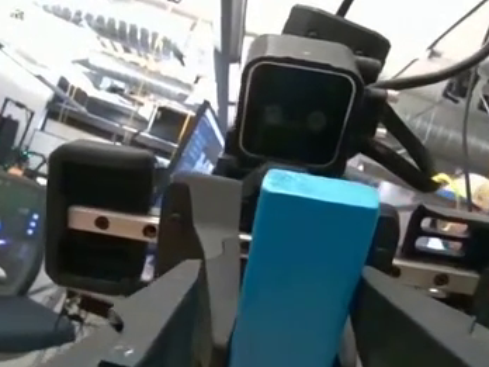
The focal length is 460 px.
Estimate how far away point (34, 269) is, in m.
2.28
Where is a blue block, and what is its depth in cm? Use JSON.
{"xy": [316, 211], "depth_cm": 9.5}
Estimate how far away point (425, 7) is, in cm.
338.4
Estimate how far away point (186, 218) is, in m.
0.17
